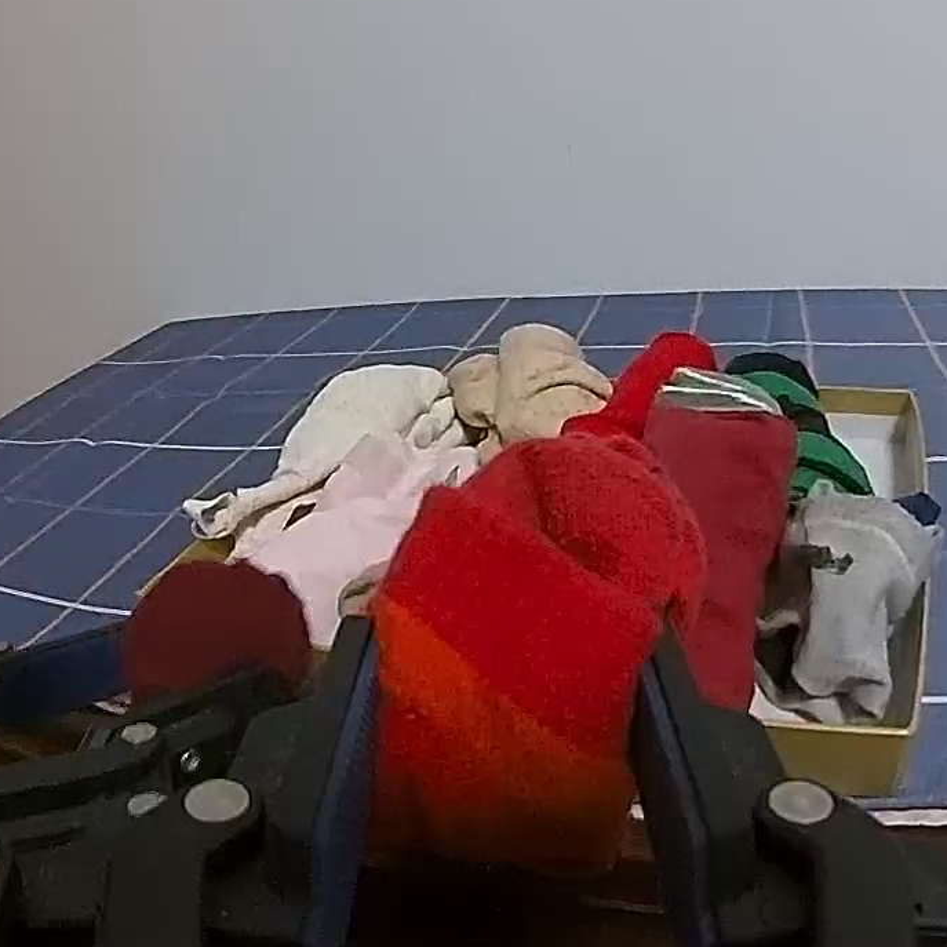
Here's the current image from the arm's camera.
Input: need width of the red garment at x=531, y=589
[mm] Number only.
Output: 35
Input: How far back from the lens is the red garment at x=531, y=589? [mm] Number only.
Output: 106
